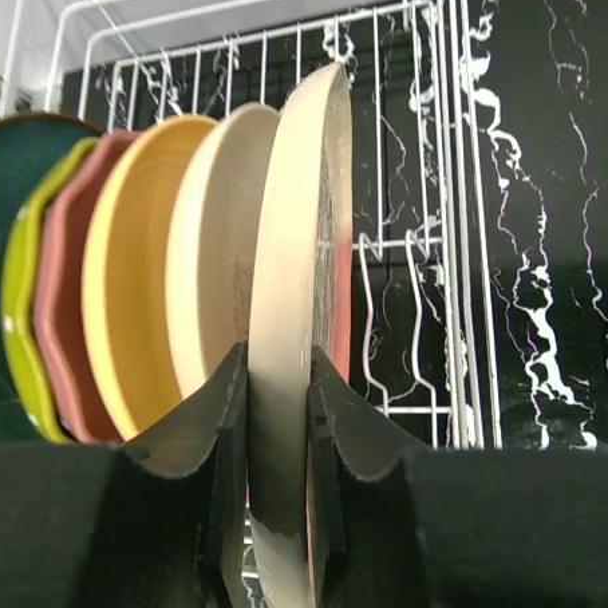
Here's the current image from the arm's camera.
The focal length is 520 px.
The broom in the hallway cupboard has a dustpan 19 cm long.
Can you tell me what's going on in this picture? A gripper with dark fingers is holding a pale plate in a white wire rack of colourful dishes, on a black surface with white marble-like veins.
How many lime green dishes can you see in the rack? Just one
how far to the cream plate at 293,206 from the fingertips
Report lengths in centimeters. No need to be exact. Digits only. 5
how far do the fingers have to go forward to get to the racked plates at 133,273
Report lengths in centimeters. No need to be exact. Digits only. 6
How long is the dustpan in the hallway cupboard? The dustpan is 19 cm long.
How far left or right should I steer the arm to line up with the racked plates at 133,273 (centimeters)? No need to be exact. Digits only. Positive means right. -6
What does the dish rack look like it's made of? It seems to be made of metal wire with a white coating.
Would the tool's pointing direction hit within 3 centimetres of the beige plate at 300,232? nope
